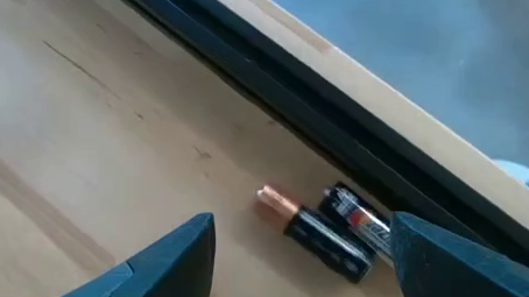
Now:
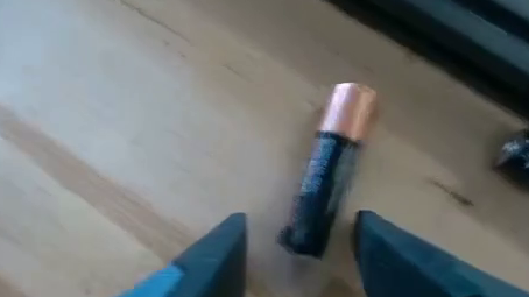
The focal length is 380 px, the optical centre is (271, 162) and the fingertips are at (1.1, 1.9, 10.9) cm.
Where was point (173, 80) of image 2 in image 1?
[99, 123]
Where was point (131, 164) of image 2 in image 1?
[59, 184]
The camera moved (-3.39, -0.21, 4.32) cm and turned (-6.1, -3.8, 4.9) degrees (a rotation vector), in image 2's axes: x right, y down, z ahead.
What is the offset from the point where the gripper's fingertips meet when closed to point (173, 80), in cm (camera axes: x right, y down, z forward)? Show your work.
In image 1: (99, 123)
Lens distortion: small
Without the rotation = (99, 123) rotated by (6.1, 3.8, -4.9) degrees = (122, 97)
Parallax in x = 122 - 173 = -51 px
Pixels from centre = 122 - 271 = -149 px
Depth = (focal length * move right - pixels from centre * move ahead) / parallax = (380 * (-3.39) - (-149) * 4.32) / (-51) = (-1288.2 - (-643.68)) / (-51) = -644.52 / (-51) = 12.6 cm
Right of the camera = (x - centre x) * depth / focal length = (173 - 271) * 12.6 / 380 = -3.2 cm
Down from the camera = (y - centre y) * depth / focal length = (80 - 162) * 12.6 / 380 = -2.7 cm
Offset = (right, down, depth) - fingertips = (-3.2, -2.7, 12.6) - (1.1, 1.9, 10.9) = (-4.3, -4.6, 1.7) cm
Between the fingers? no
